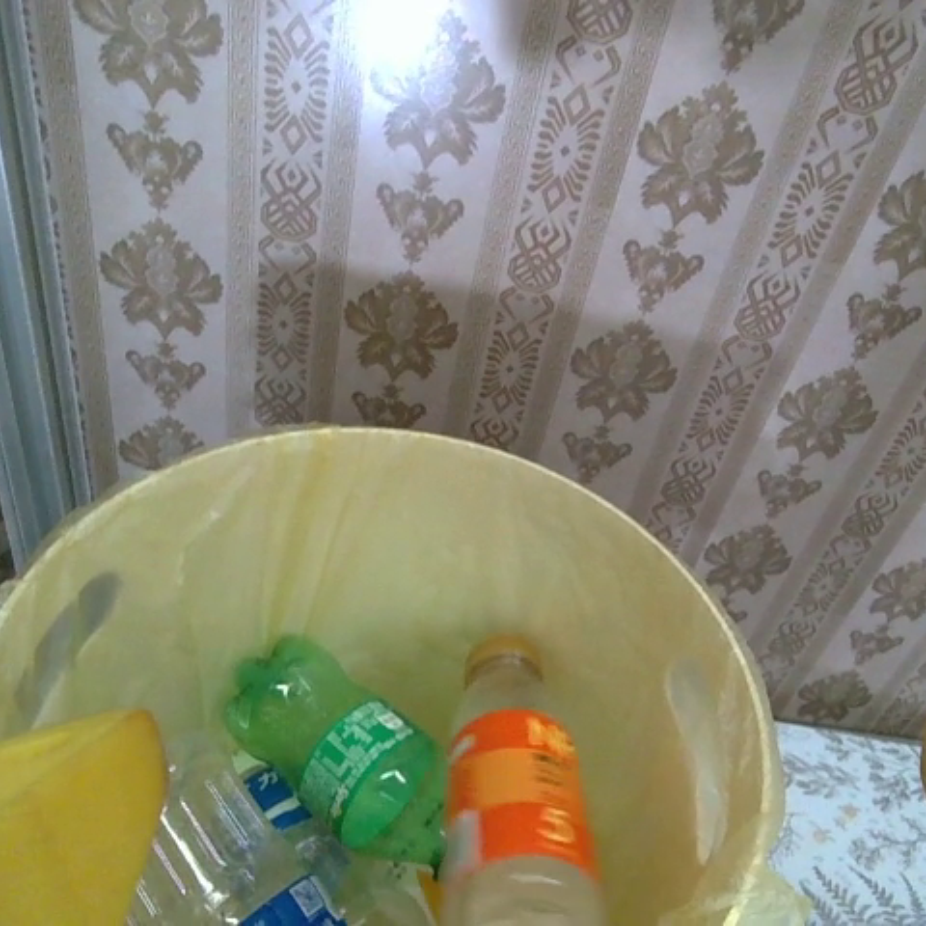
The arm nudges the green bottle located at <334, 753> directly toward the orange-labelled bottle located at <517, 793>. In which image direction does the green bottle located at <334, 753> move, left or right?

Right

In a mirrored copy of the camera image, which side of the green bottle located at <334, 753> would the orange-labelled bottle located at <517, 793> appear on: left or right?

Left

